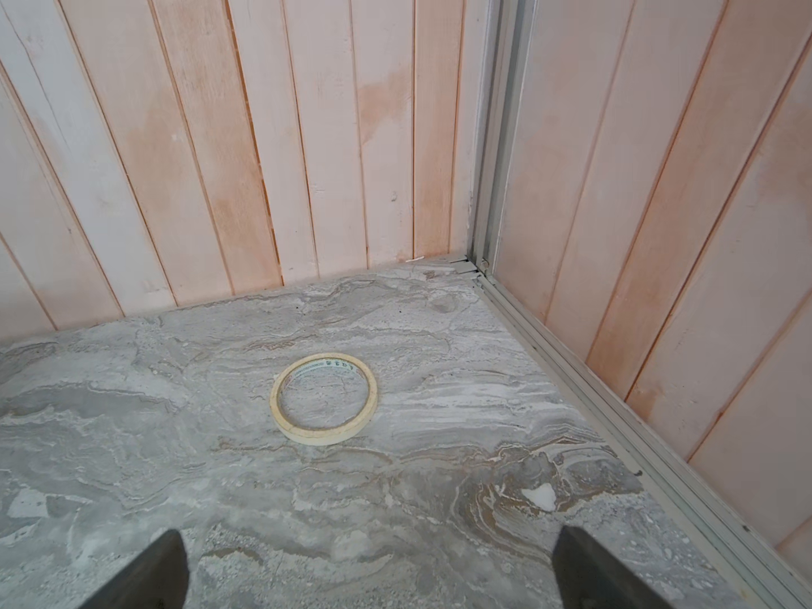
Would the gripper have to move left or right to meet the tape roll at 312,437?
left
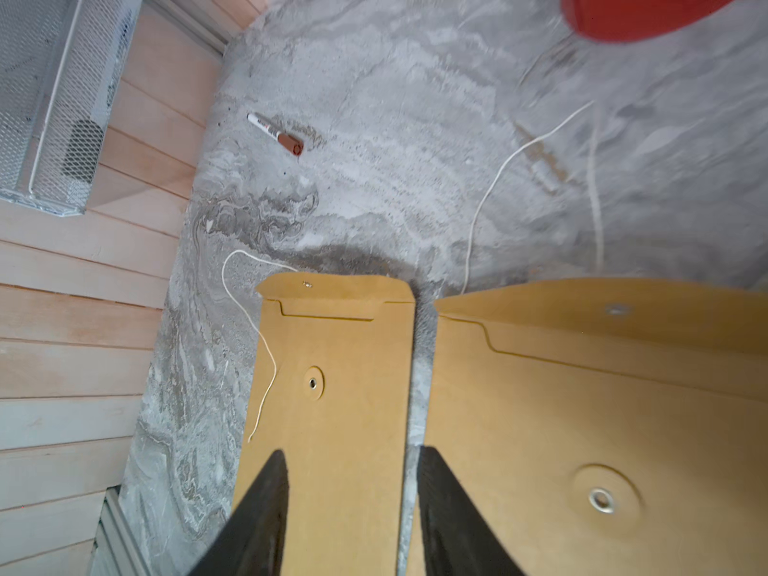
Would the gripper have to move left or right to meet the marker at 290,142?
left
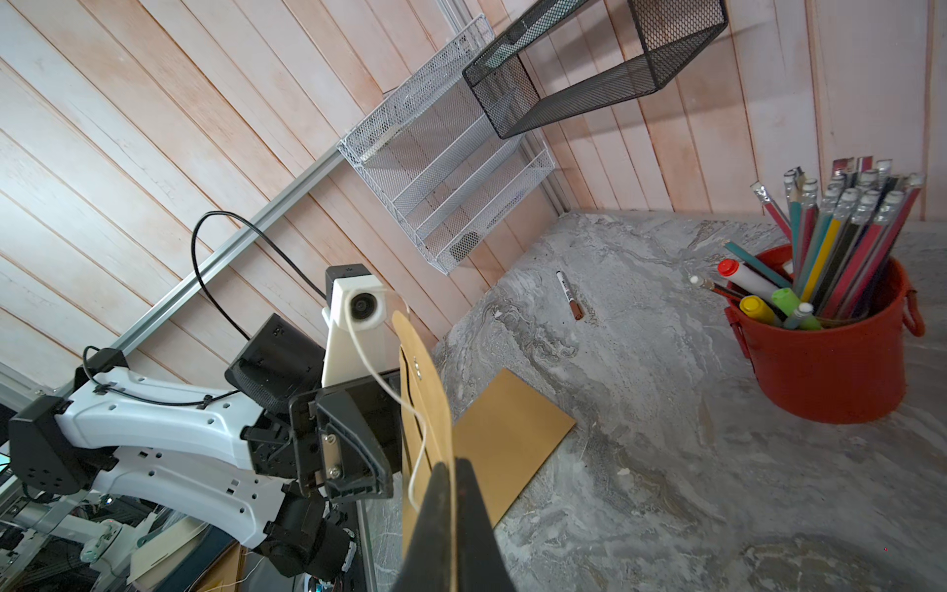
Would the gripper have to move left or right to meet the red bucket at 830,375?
right
